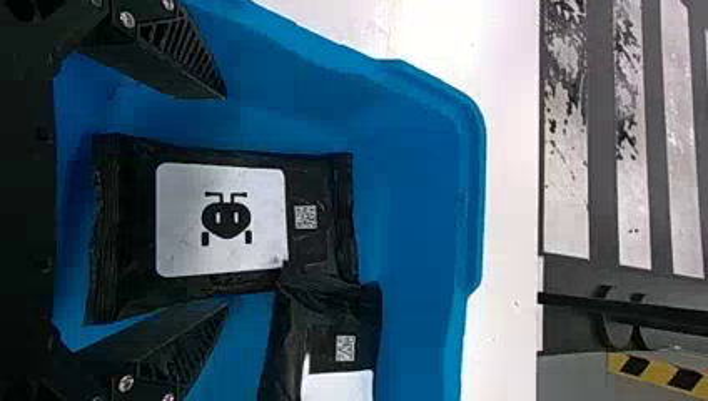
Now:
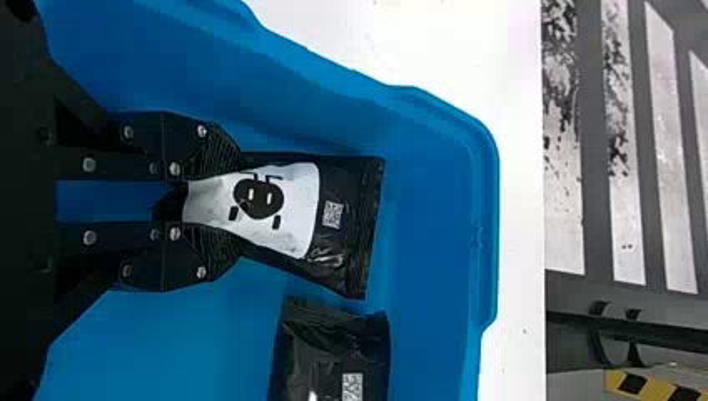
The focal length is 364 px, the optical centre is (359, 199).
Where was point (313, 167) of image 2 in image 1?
moved
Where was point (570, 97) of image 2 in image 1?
[578, 80]
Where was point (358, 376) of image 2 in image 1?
[351, 338]
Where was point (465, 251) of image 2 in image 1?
[450, 220]
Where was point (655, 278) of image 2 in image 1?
[661, 262]
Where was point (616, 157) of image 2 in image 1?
[625, 141]
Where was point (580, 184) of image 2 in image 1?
[586, 168]
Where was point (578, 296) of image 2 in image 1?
[582, 280]
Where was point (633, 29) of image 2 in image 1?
[646, 10]
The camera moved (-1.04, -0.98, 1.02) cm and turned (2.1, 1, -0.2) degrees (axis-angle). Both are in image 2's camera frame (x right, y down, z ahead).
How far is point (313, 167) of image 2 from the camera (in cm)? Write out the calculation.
Match in image 1: it moved, so can't triangulate
Depth by eye ≈ 19.6 cm
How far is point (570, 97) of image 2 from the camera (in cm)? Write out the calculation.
Match in image 1: (578, 80)
Lens distortion: small
Corrected for the turn = (578, 80) rotated by (-2.1, -1, 0.2) degrees = (567, 96)
Disparity in x = 567 - 570 = -3 px, too small to triangulate
Depth by eye ≈ 203.1 cm
